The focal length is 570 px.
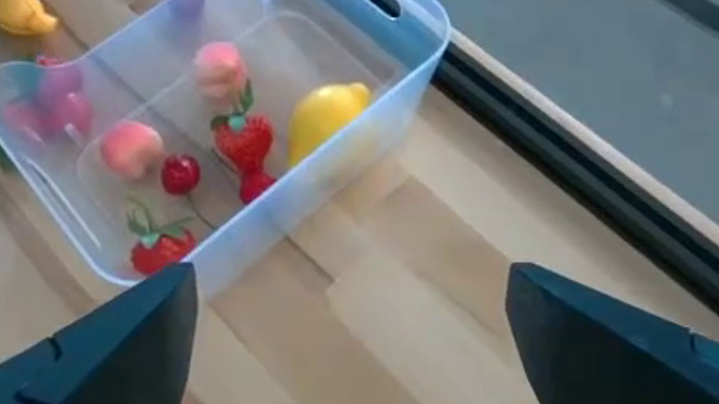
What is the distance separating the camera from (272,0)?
1.174ft

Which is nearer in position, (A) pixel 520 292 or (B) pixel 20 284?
(A) pixel 520 292

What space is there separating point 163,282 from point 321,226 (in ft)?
0.73

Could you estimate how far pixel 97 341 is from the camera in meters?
0.07

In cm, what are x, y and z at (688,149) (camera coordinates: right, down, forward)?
(68.2, -11.0, 122.9)

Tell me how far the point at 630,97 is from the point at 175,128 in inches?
46.81

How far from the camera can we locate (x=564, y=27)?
4.424 ft

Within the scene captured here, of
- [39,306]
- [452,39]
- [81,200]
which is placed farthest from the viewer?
[452,39]

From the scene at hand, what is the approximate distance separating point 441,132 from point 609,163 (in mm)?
92

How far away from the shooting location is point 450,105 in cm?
34.4

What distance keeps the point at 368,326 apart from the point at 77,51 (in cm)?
25.0

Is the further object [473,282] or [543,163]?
[543,163]

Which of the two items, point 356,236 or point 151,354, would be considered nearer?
point 151,354

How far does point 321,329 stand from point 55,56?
0.795 feet

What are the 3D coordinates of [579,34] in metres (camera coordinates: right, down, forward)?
(0.505, -0.387, 1.340)

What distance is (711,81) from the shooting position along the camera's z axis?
130.3 cm

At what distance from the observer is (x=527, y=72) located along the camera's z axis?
4.231 ft

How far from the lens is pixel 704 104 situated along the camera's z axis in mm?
1279

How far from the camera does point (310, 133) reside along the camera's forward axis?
294 millimetres

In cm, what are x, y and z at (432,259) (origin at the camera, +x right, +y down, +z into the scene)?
(3.9, 3.1, 30.8)

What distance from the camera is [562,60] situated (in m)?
1.31

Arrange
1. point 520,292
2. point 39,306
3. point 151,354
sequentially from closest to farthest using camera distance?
1. point 151,354
2. point 520,292
3. point 39,306
